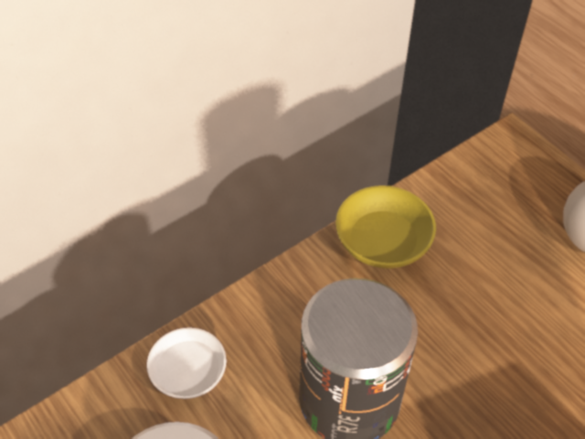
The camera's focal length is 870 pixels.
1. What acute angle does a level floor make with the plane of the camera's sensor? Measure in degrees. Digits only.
38
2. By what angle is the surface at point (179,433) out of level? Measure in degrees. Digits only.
0
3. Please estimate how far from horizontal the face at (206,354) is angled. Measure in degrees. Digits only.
0
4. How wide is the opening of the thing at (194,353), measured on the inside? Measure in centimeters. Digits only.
5.5
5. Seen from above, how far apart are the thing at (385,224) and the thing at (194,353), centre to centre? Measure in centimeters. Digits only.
19.7
